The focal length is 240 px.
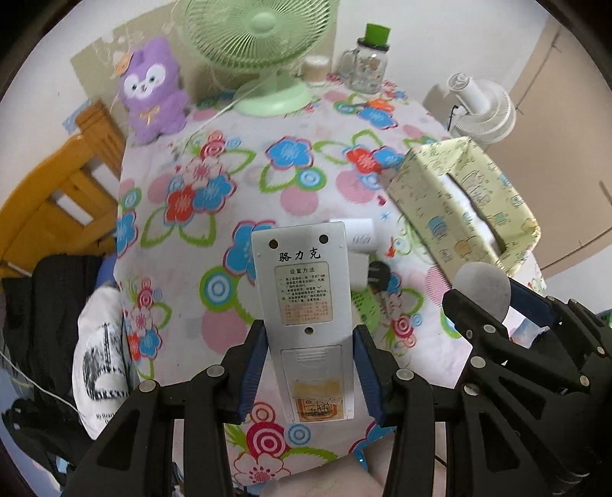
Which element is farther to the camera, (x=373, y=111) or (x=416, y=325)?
(x=373, y=111)

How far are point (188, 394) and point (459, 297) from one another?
141 millimetres

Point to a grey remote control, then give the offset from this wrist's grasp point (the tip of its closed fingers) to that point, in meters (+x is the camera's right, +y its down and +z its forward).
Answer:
[304, 294], offset (-0.002, -0.022, -0.021)

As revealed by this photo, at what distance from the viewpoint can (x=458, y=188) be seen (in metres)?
0.338

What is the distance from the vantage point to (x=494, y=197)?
0.277 metres

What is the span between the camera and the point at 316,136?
0.371 meters

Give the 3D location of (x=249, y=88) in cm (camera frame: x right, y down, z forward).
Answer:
(-12.5, -38.1, 38.5)

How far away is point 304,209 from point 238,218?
92mm

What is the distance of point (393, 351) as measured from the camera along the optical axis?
0.259 m

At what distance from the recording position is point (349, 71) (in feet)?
1.340

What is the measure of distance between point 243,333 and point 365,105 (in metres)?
0.504

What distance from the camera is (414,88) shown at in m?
0.606

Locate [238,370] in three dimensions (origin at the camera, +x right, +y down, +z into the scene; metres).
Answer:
(-0.025, 0.038, 0.077)

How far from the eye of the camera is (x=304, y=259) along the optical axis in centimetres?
10.6

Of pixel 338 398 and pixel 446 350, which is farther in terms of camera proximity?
pixel 446 350

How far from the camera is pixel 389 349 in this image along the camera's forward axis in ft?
0.854

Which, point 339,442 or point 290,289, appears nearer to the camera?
point 290,289

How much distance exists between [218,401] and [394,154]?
0.432m
